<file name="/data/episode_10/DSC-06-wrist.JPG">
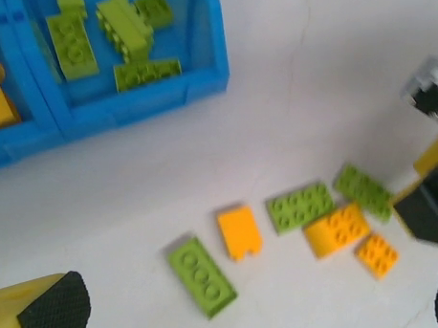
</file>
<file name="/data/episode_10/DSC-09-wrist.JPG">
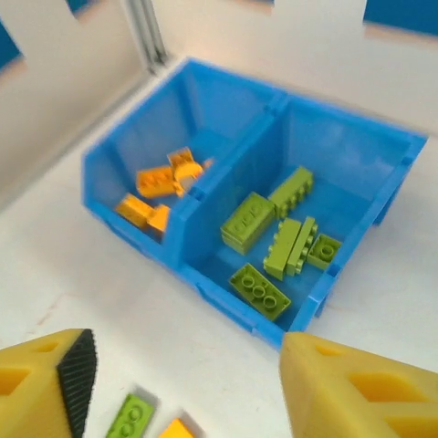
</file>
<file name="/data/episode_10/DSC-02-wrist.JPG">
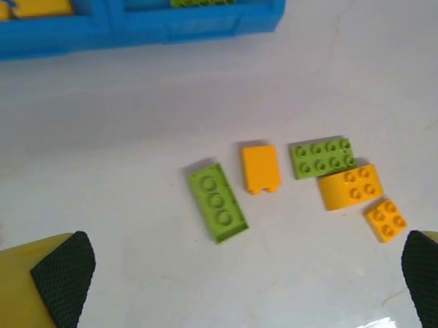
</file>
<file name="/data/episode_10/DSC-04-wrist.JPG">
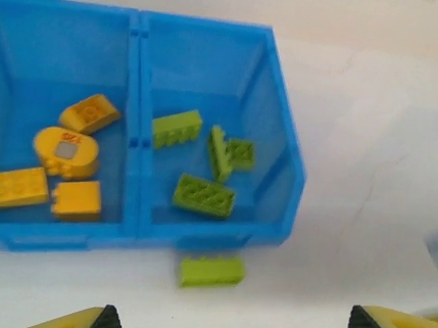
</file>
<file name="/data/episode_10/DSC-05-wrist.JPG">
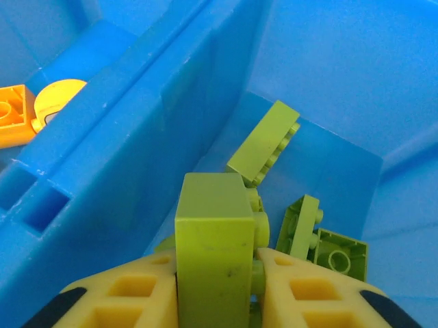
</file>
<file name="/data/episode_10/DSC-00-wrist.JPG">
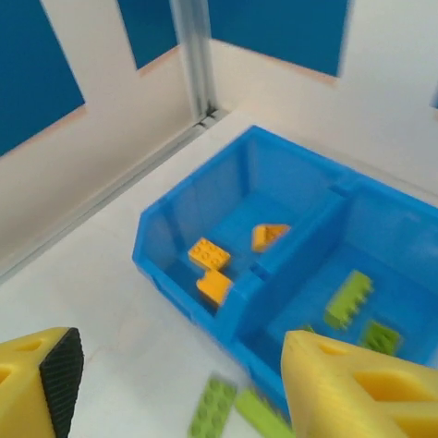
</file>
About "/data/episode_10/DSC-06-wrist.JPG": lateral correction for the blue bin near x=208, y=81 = left
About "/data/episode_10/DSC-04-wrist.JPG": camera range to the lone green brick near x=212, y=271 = 392 millimetres
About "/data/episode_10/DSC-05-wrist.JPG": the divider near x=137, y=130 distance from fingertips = 52 millimetres
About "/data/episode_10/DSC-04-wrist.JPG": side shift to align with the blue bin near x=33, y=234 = left: 169 millimetres
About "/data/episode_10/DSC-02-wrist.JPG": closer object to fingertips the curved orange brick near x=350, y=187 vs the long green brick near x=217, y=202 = the long green brick
